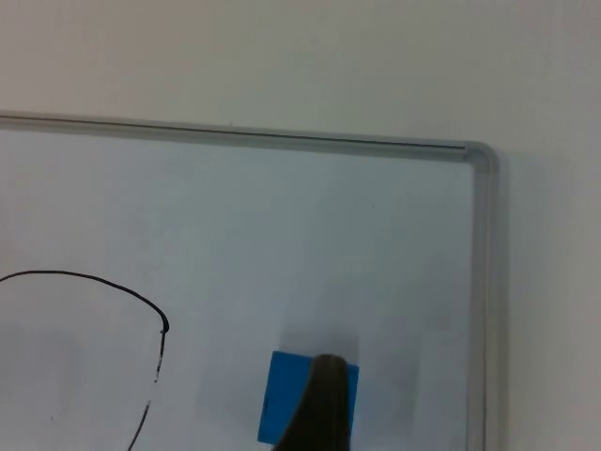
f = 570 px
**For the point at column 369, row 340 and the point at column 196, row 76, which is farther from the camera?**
the point at column 196, row 76

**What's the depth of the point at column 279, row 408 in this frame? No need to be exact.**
about 12 in

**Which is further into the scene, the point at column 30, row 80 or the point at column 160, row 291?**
the point at column 30, row 80

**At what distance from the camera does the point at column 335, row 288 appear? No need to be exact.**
about 15 in

